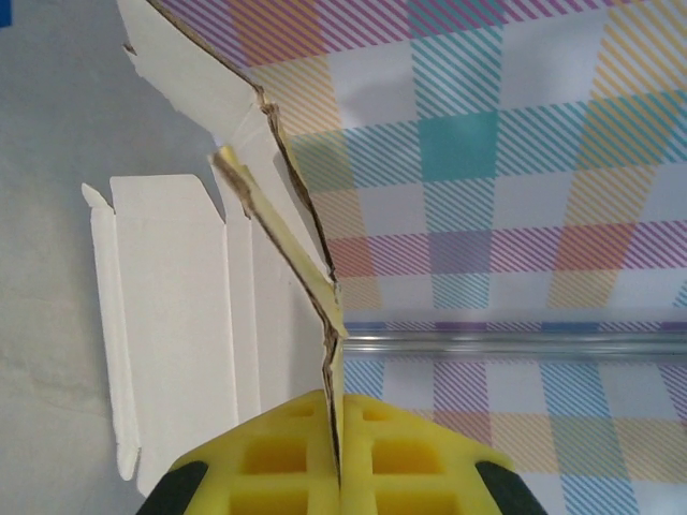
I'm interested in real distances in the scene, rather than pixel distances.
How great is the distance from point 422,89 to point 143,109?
286mm

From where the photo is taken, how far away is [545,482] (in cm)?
59.2

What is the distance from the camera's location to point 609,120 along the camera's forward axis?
0.446 m

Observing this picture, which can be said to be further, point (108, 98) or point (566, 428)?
point (566, 428)

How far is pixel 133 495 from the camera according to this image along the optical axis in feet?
1.227

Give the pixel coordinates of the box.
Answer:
[173, 323]

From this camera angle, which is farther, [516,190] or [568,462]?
[568,462]

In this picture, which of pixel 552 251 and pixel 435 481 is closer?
pixel 435 481

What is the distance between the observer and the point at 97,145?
0.349 meters

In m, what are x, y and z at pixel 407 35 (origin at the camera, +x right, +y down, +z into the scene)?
(0.069, -0.221, 0.414)

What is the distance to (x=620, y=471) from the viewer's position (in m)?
0.585

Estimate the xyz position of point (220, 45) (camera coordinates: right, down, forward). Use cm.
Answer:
(-12.4, -22.7, 44.5)

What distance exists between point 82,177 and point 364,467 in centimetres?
35.3

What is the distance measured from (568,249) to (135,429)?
568 mm

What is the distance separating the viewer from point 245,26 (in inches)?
16.86

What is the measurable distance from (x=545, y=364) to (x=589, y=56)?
0.500 m

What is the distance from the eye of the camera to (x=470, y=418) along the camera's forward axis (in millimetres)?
676

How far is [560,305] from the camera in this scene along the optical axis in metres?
0.671
